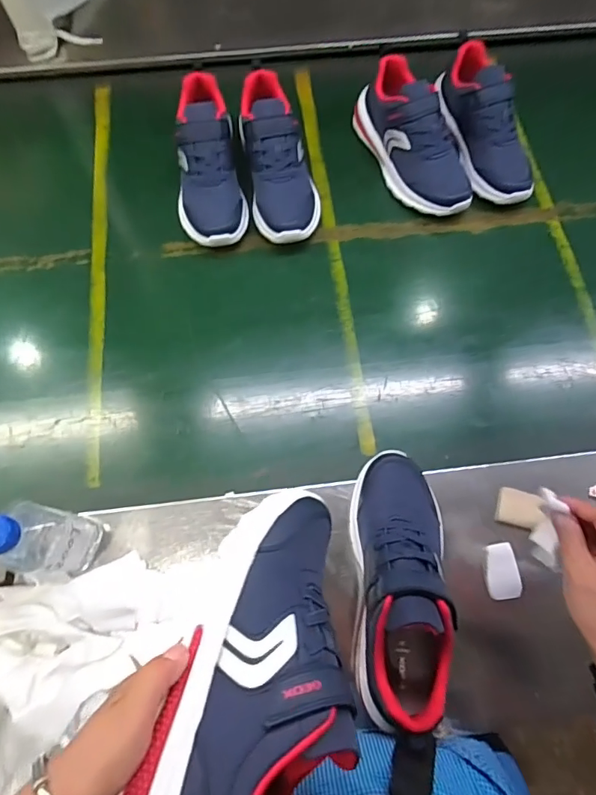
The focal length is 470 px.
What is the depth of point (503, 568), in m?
0.519
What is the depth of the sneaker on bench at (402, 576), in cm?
47.0
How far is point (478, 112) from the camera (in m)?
0.679
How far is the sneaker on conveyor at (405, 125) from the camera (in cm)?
71.8
